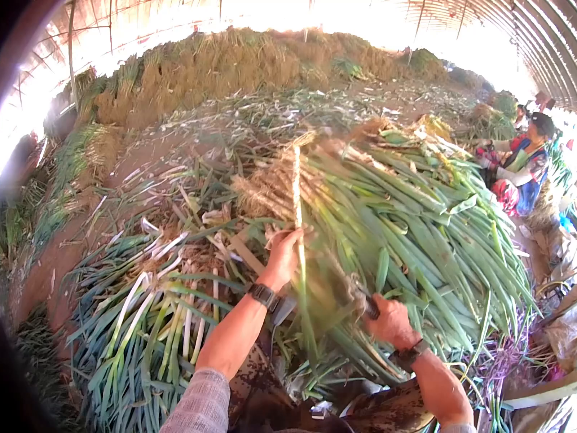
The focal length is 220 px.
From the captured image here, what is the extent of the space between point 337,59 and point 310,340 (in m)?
3.976

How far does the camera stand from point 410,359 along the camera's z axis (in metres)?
0.321

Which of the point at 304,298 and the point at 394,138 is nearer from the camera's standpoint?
the point at 304,298

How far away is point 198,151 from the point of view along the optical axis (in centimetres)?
161.7

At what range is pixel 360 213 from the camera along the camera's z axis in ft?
2.019

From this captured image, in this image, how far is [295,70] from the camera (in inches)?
102.16

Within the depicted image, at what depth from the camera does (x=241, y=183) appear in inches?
33.48

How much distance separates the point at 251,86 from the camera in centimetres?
245.2

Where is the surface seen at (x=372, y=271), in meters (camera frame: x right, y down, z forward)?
(0.218, 0.145, 0.539)

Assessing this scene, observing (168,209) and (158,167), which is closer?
(168,209)

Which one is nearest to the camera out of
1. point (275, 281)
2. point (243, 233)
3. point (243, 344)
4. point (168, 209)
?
point (243, 344)

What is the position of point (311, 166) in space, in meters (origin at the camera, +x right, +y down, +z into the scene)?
(0.079, -0.179, 0.784)

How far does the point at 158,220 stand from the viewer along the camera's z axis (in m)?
1.223

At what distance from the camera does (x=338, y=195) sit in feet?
2.229

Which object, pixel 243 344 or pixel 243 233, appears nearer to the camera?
pixel 243 344

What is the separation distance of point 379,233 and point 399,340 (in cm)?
29.7

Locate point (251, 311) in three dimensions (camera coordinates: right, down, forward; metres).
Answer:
(-0.076, 0.181, 0.399)

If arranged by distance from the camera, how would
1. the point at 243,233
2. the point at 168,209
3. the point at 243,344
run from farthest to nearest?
the point at 168,209 > the point at 243,233 > the point at 243,344

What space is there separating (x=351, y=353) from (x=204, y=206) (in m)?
1.136

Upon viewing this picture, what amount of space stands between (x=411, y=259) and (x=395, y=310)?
0.155m

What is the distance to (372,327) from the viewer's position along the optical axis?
0.409 m

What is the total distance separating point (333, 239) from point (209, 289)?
1.841ft

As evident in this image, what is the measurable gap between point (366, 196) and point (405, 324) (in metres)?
0.380
